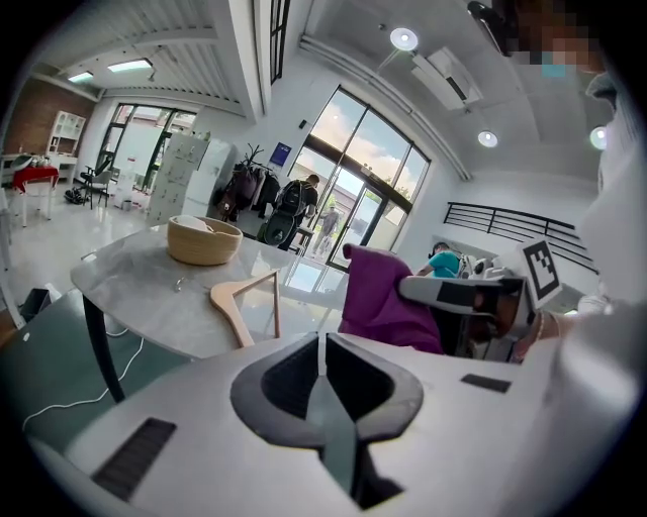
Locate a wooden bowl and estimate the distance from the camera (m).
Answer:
[203, 239], 0.317 m

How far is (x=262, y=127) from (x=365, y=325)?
3.757 metres

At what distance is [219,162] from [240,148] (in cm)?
59.3

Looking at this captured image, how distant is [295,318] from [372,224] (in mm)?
4077

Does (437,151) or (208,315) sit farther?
(437,151)

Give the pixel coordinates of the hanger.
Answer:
[243, 302]

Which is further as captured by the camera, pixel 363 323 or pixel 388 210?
pixel 388 210

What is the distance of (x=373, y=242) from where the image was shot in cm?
417.0

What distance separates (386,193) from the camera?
380.6cm

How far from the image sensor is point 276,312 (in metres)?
0.325

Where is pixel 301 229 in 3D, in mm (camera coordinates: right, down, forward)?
(-357, -511, 2659)

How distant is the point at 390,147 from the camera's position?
3.443m

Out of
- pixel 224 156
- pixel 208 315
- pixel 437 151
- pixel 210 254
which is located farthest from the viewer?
pixel 437 151

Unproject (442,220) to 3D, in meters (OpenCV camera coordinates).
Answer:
(3.935, -1.243, 4.162)

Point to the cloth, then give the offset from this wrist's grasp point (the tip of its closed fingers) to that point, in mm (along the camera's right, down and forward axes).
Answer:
(380, 298), offset (52, -13, 37)

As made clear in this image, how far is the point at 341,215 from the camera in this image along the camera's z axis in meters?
3.772

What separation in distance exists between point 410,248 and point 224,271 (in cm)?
480.2

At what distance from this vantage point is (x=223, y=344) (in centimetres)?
19.1

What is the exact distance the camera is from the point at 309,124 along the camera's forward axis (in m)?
2.650

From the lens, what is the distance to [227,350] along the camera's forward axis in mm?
185
